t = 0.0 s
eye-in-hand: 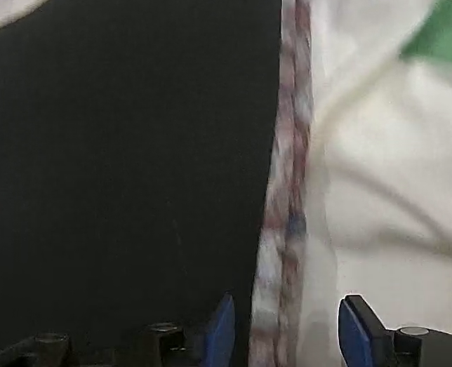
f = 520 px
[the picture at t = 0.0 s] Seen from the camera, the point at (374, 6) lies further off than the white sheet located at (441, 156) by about 0.039 meters.
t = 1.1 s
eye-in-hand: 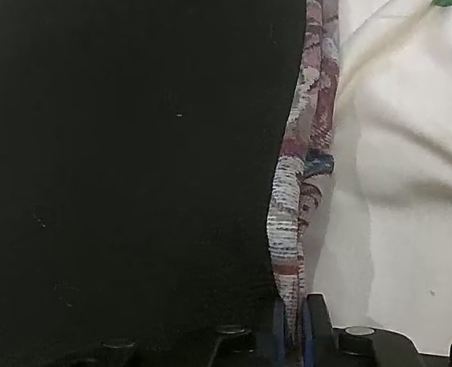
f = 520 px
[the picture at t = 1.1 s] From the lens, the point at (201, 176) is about 0.211 meters away.
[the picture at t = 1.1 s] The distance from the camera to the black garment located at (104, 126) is 0.253 meters.
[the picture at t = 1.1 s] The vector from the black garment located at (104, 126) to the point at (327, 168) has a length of 0.116 meters.
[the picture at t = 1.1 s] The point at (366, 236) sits 0.187 meters from the camera.
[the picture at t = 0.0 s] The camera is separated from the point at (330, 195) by 0.219 meters.
